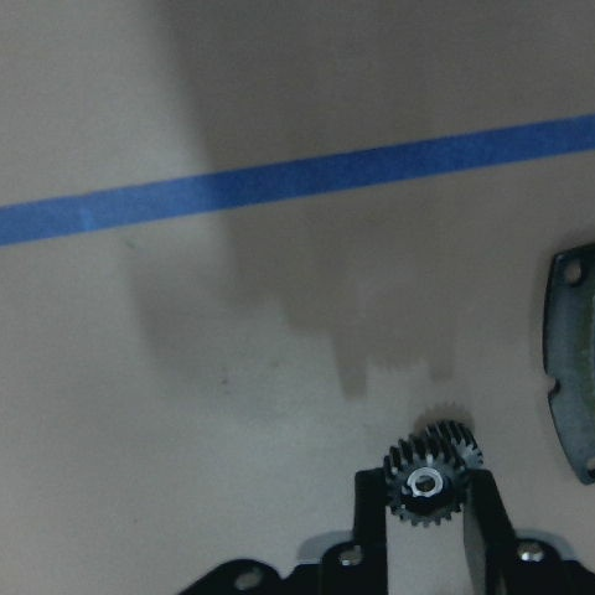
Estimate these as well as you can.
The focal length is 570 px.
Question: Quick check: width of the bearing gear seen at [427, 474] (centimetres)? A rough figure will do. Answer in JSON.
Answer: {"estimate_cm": 2}

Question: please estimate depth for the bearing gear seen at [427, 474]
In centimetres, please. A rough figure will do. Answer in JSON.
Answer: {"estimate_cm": 16}

